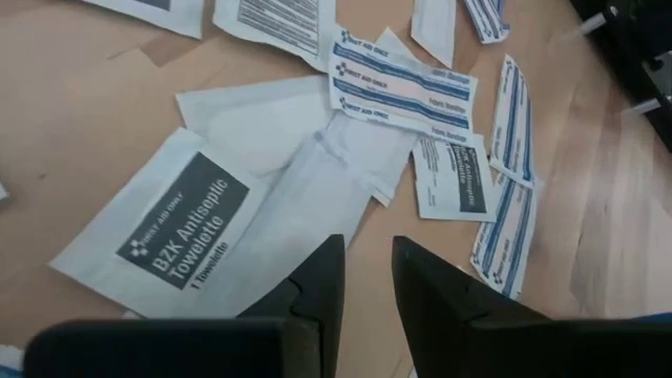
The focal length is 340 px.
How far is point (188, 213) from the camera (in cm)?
10.3
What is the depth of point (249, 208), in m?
0.114
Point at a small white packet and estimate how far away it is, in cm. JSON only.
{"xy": [454, 179], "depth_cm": 17.4}
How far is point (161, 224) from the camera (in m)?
0.098
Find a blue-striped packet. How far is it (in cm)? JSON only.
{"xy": [511, 150], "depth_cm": 21.1}
